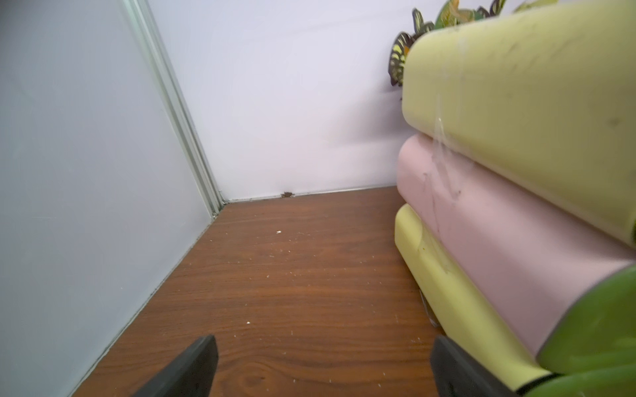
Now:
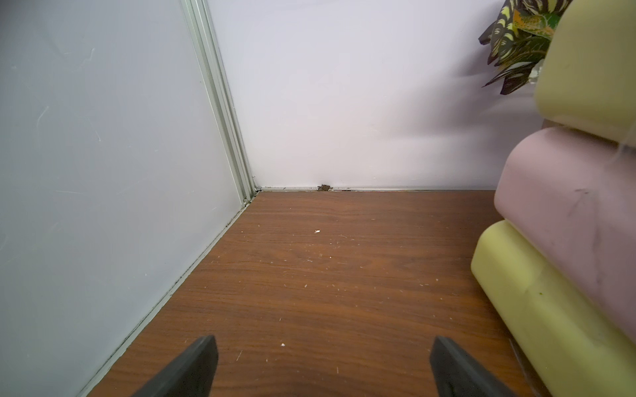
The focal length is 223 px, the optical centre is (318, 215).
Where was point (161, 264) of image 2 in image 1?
[135, 278]
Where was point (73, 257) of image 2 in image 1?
[51, 275]
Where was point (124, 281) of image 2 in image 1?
[100, 294]
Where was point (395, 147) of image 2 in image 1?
[343, 154]
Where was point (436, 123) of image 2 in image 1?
[372, 131]
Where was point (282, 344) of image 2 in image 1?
[248, 322]
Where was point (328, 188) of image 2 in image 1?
[290, 194]
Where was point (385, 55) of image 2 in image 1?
[323, 79]
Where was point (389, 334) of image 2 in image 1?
[333, 301]
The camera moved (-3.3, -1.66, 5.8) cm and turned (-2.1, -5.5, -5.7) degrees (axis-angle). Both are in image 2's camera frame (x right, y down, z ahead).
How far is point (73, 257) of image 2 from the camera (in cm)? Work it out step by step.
Same point in image 1: (51, 275)
Lens distortion: small
Corrected for the turn = (51, 275) rotated by (2.1, 5.5, 5.7) degrees = (96, 238)
Disparity in x = 96 - 73 = 23 px
Pixels from centre = 96 - 318 = -222 px
Depth = (focal length * move right - pixels from centre * move ahead) / disparity = (223 * (-3.3) - (-222) * 5.8) / 23 = (-735.9 - (-1287.6)) / 23 = 551.7 / 23 = 24.0 cm
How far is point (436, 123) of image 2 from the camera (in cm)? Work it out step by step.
Same point in image 1: (372, 131)
Lens distortion: small
Corrected for the turn = (372, 131) rotated by (2.1, 5.5, 5.7) degrees = (405, 126)
Disparity in x = 405 - 436 = -31 px
Pixels from centre = 405 - 318 = 87 px
Depth = (focal length * move right - pixels from centre * move ahead) / disparity = (223 * (-3.3) - 87 * 5.8) / (-31) = (-735.9 - 504.6) / (-31) = -1240.5 / (-31) = 40.0 cm
